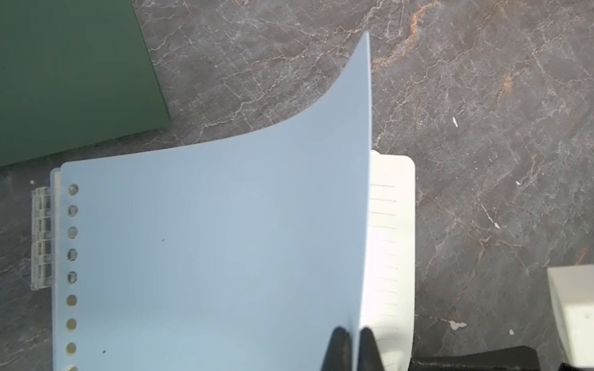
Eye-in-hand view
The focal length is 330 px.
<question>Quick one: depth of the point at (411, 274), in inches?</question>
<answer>8.9 in</answer>
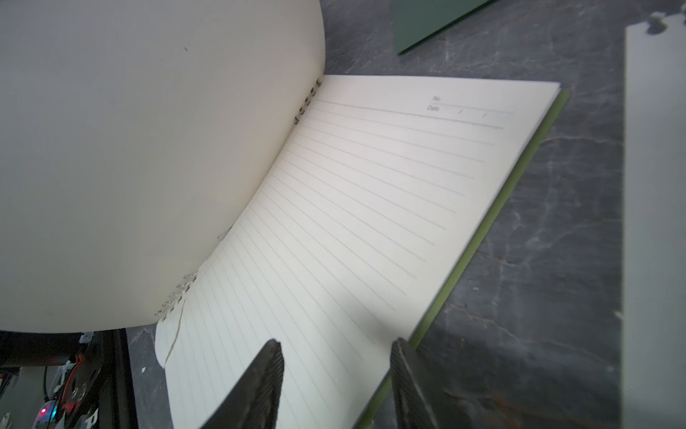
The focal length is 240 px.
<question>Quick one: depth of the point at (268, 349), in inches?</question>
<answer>3.4 in</answer>
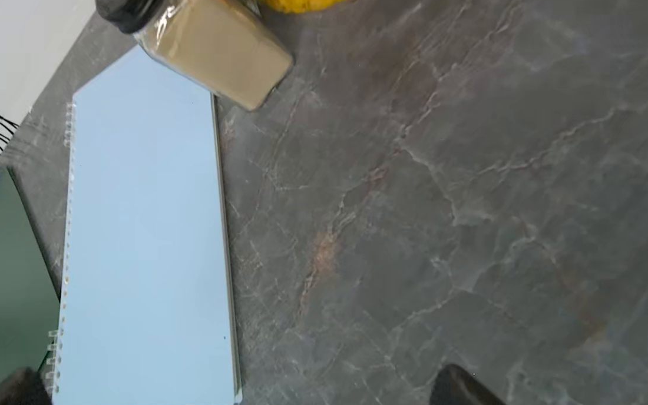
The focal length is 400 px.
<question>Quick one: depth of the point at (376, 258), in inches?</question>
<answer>7.6 in</answer>
